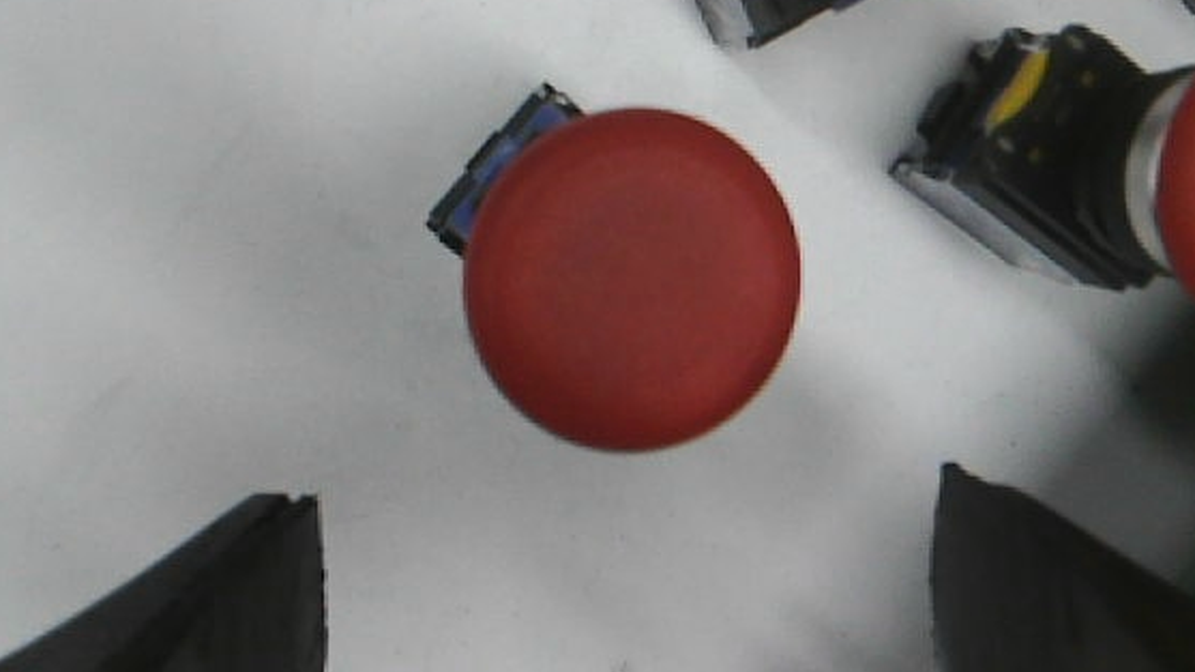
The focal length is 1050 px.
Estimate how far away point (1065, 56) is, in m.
0.159
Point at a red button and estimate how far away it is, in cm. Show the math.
Location: (633, 250)
Opposite edges: (511, 400), (752, 159)
Size in the image = sqrt((752 - 511)^2 + (400 - 159)^2) = 341 px
True size: about 3.8 cm
Distance from the camera = focal length * true size / size in the image = 1050 * 3.8 / 341 = 11.7 cm
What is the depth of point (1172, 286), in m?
0.214
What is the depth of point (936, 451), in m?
0.210
